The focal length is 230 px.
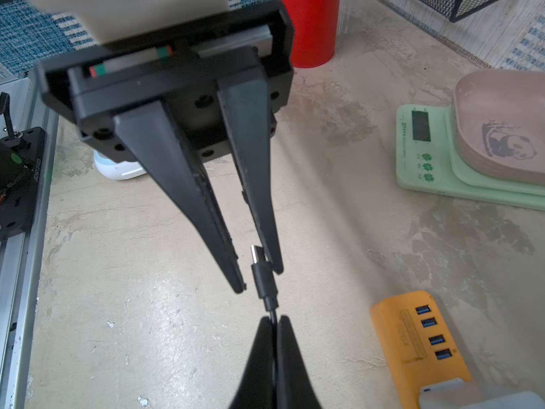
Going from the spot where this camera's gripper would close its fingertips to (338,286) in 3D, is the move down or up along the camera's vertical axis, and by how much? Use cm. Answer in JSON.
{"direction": "down", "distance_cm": 3.2}

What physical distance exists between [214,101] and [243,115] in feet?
0.055

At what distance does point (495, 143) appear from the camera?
263 mm

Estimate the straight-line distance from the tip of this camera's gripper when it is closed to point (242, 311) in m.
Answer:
0.162

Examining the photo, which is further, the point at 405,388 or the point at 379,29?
the point at 379,29

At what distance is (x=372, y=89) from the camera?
384 mm

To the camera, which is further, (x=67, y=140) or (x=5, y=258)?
(x=67, y=140)

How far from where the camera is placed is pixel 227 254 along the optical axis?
0.100 m

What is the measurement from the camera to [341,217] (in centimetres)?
28.1

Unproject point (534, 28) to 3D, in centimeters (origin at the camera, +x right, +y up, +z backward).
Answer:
(38.8, 24.3, -32.9)

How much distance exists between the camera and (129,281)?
0.894ft

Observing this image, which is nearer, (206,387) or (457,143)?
(206,387)

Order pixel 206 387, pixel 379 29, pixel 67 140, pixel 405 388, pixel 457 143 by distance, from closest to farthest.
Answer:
pixel 405 388 < pixel 206 387 < pixel 457 143 < pixel 67 140 < pixel 379 29

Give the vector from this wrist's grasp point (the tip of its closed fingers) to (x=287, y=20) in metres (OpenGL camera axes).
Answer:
(0.004, 0.129, -0.009)

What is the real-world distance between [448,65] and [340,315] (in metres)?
0.440

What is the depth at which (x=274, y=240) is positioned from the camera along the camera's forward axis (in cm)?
10.2

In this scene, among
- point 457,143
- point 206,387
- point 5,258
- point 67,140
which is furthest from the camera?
point 67,140

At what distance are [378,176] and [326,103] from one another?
152 millimetres

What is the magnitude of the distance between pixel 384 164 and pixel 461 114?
0.103 m

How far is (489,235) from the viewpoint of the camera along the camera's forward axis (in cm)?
25.2

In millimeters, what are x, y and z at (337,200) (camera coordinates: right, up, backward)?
(83, 5, -293)

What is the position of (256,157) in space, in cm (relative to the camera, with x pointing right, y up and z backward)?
(-0.7, 2.0, -10.4)

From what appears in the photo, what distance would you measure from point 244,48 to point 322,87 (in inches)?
13.27

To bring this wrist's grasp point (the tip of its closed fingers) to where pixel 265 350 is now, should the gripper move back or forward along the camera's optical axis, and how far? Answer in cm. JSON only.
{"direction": "back", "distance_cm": 2.0}

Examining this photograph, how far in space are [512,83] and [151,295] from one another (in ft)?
1.611

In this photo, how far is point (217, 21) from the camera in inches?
3.81

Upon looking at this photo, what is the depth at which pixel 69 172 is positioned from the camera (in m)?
0.365
